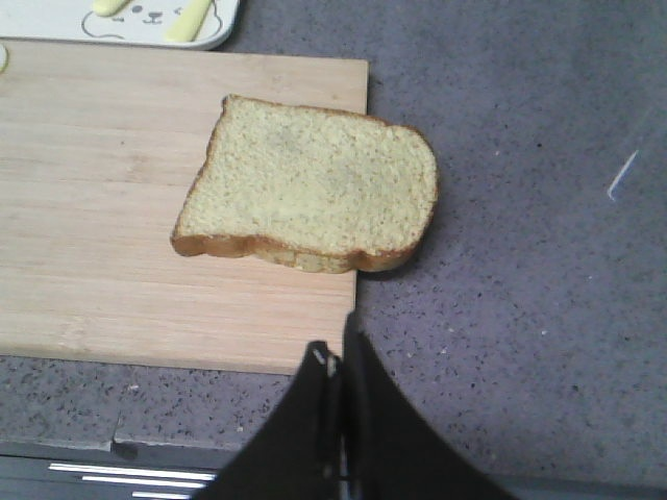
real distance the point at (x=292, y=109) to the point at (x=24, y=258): 18 centimetres
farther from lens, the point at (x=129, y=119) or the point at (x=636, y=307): the point at (x=129, y=119)
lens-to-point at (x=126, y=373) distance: 27 centimetres
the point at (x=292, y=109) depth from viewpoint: 33 centimetres
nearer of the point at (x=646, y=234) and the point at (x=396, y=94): the point at (x=646, y=234)
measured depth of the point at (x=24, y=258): 29 centimetres
